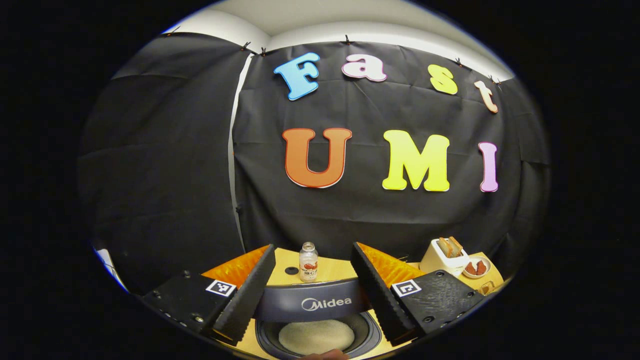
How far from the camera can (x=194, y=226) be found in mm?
565

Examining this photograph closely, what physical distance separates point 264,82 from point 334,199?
2.634 feet

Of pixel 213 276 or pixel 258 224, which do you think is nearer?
pixel 213 276

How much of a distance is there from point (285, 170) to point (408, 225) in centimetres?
62.1

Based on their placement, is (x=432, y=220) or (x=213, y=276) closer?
(x=213, y=276)

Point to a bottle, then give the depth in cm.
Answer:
[309,262], 44.4 cm

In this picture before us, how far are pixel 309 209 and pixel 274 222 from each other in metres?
0.21

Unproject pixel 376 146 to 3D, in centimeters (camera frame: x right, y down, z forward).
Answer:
(23.9, -16.8, 61.9)

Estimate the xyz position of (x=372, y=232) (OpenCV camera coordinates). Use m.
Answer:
(0.236, 0.252, 0.652)

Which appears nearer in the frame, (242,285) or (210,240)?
(242,285)

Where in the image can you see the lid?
(312, 303)

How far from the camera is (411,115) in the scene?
0.56m

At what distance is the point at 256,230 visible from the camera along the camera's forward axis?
778mm

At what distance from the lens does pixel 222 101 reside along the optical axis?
23.68 inches

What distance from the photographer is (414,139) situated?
57.8 cm

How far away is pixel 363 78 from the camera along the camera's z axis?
0.59 meters

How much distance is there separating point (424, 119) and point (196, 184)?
109.1 cm

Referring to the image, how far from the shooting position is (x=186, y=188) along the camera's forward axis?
53.2cm

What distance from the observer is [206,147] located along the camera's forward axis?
59.4 cm
